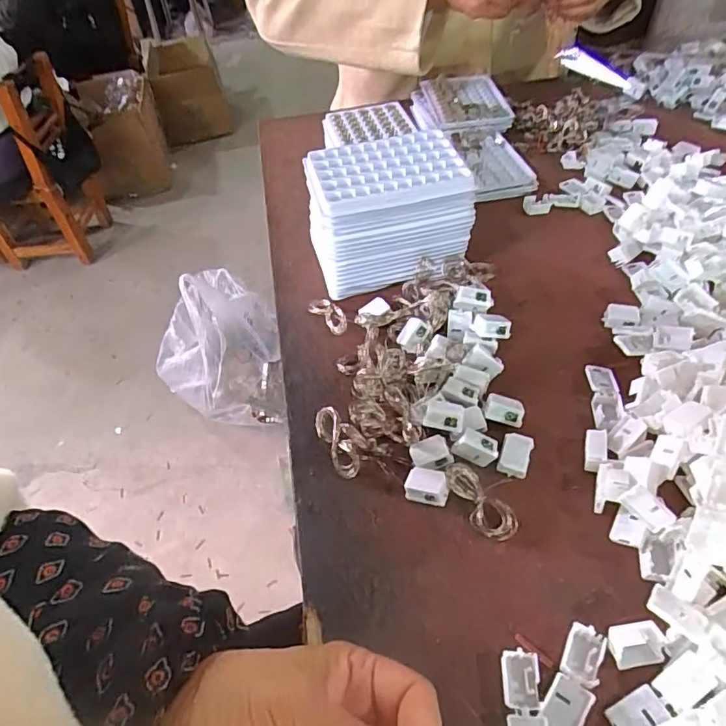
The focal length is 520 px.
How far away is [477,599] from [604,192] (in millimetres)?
445

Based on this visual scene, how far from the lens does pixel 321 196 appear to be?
41.3 cm

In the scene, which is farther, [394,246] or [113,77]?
[113,77]

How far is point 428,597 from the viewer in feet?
1.00

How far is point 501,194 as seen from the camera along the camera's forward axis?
550 millimetres

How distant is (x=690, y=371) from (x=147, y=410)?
4.037ft

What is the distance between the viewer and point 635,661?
0.905 feet

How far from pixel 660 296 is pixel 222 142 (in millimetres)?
2129

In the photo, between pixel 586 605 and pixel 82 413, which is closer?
pixel 586 605

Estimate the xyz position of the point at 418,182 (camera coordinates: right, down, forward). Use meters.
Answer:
(0.045, -0.145, 0.415)

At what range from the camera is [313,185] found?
1.385 ft

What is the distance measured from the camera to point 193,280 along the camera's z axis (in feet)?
3.47

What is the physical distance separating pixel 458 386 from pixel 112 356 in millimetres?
1281

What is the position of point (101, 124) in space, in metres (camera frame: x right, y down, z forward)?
(-0.912, -0.830, 1.800)

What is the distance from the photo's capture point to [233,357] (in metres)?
1.12

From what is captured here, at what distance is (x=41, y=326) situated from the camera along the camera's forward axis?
1.53m

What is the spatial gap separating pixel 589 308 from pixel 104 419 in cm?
121.6

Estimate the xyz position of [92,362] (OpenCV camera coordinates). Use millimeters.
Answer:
(-751, -3, 1433)

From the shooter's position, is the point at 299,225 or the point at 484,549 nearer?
the point at 484,549

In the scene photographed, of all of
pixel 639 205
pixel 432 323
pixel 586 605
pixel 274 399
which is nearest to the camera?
pixel 586 605

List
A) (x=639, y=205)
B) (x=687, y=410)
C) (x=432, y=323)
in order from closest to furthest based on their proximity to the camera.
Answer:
(x=687, y=410) < (x=432, y=323) < (x=639, y=205)

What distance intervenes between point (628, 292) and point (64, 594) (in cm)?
46.7

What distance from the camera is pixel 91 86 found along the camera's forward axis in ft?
6.75
